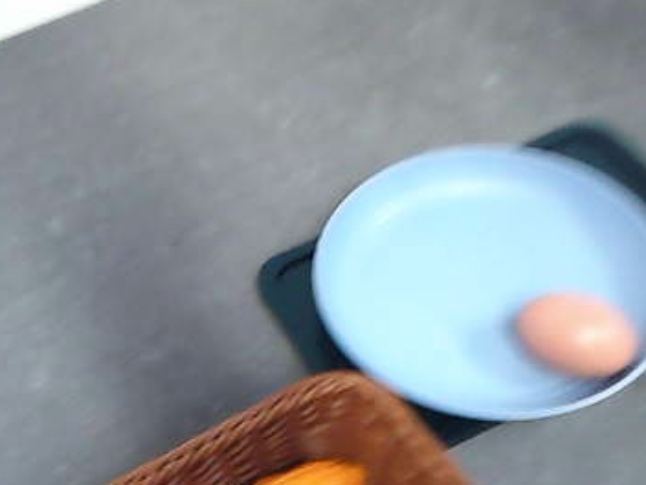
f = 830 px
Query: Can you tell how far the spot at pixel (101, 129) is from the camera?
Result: Roughly 64.7 centimeters from the viewpoint.
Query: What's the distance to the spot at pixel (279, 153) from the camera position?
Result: Looks like 61.9 centimeters.
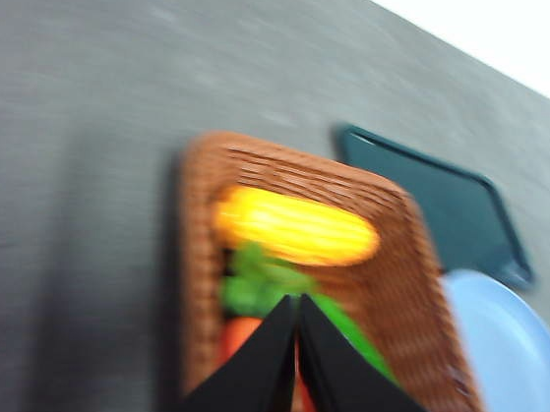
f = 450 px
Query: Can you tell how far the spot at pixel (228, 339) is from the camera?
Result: Roughly 24.7 centimeters from the viewpoint.
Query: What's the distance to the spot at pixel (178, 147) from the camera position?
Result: Looks like 35.7 centimeters.
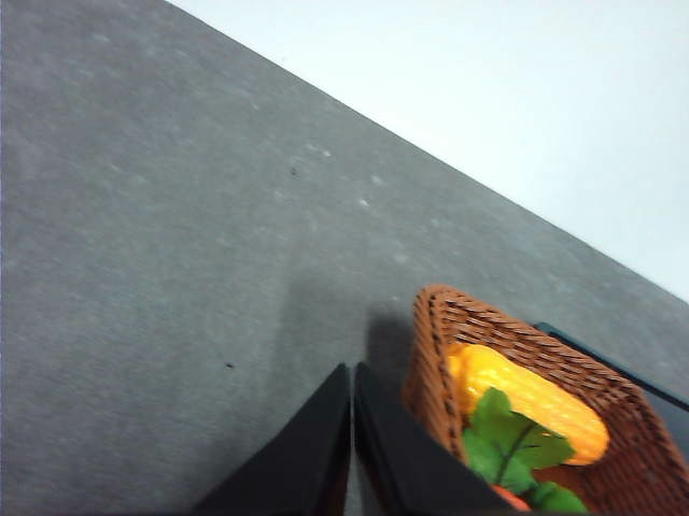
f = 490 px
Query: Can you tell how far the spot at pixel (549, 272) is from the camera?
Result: Roughly 64.3 centimeters from the viewpoint.
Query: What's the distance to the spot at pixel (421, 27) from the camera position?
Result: Looks like 66.1 centimeters.
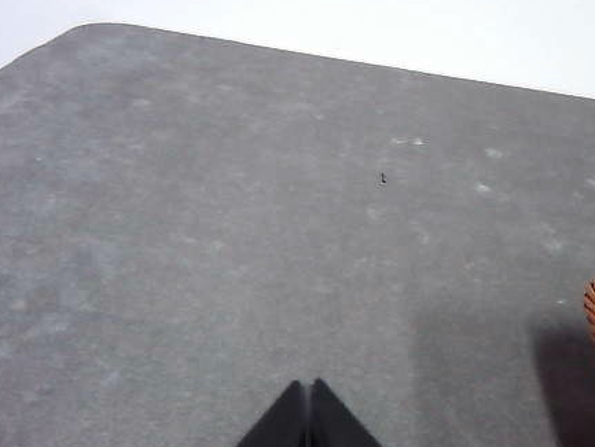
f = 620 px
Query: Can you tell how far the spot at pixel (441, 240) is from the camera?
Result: Roughly 41.5 centimeters from the viewpoint.
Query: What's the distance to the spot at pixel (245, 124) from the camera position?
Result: Looks like 53.9 centimeters.
